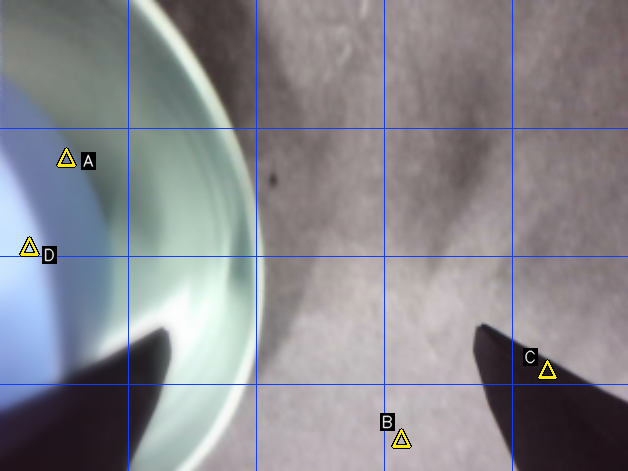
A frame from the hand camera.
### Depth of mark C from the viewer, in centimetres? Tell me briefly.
9.4 cm.

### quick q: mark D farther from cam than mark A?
Nope

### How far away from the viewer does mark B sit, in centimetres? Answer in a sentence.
I'd estimate 16.0 cm.

